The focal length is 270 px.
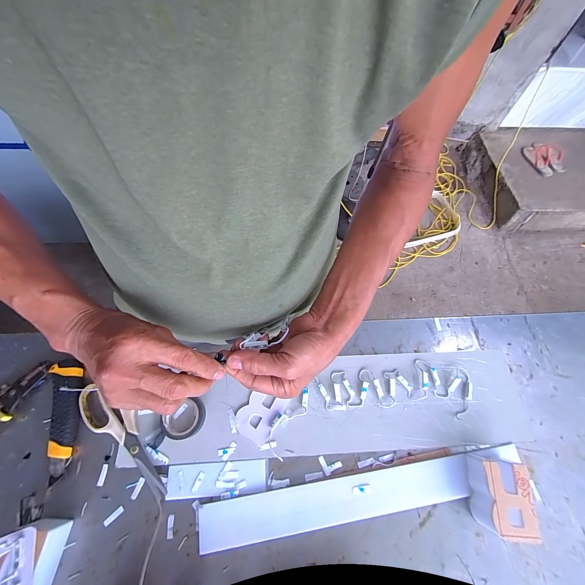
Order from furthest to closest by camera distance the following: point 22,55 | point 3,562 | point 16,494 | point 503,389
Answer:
point 503,389, point 16,494, point 3,562, point 22,55

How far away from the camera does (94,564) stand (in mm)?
332

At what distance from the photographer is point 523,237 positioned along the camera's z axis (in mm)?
1560

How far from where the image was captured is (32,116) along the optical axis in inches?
6.47

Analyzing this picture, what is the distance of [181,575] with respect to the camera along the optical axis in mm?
328

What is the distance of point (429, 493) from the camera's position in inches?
14.63

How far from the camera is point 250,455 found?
37.9 cm

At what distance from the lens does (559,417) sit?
422 millimetres

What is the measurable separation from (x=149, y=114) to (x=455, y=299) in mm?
1514

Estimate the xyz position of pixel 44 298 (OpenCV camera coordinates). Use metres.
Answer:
(-0.233, 0.006, 0.251)

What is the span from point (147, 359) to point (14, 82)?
7.55 inches

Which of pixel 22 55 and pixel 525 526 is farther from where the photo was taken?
pixel 525 526

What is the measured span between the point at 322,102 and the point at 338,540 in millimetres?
476

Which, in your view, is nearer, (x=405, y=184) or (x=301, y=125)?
(x=301, y=125)

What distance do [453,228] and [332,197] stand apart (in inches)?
61.60

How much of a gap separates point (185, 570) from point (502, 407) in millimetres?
500

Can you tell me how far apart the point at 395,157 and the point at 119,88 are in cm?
27.1

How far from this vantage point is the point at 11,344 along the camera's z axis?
0.439m

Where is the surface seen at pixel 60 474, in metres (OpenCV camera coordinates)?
(-0.313, 0.246, 0.362)

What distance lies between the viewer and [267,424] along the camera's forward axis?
0.394 meters

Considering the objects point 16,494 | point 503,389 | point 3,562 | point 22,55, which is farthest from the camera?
point 503,389

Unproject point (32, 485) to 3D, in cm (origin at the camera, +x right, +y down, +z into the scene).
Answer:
(-34.8, 25.7, 35.8)

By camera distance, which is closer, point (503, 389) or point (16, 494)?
point (16, 494)
